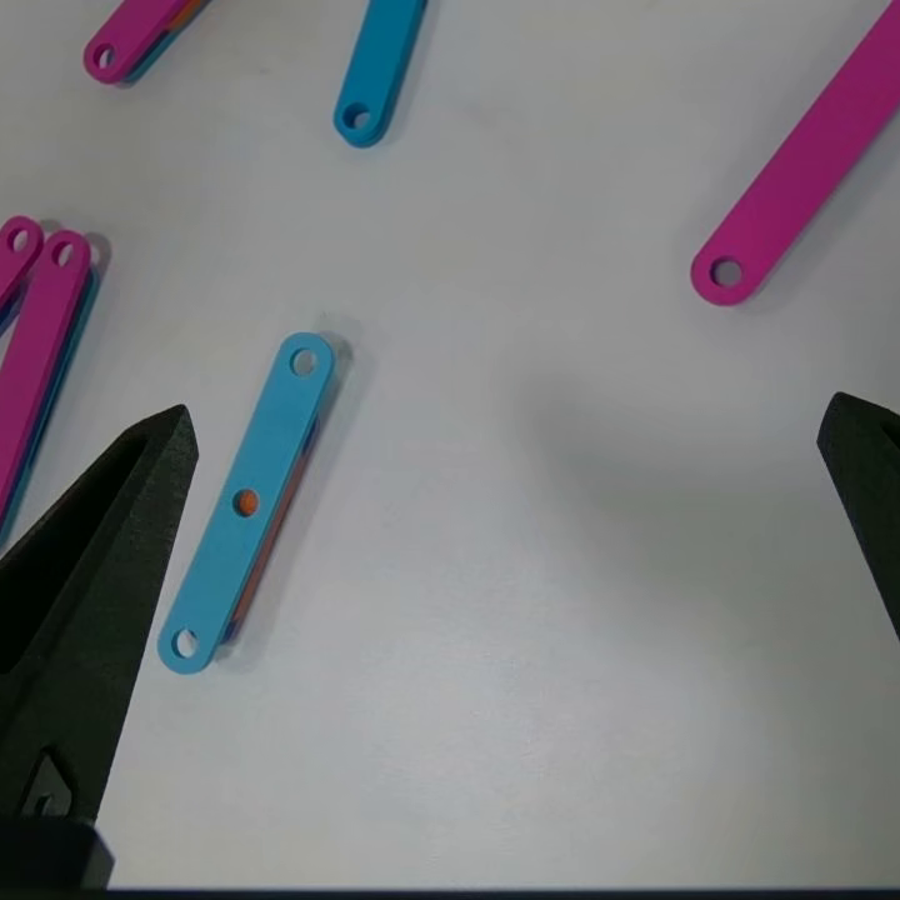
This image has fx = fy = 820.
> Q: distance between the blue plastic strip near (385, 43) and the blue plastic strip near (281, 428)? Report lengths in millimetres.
137
